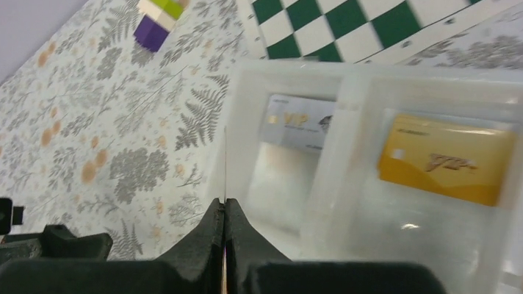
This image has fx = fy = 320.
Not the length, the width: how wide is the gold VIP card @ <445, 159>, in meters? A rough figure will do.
Roughly 0.06 meters
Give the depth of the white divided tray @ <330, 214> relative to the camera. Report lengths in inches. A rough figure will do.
Roughly 9 inches
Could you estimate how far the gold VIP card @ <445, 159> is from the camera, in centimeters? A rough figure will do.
Roughly 26 centimeters
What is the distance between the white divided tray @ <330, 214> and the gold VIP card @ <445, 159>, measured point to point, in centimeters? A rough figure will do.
Roughly 11 centimeters
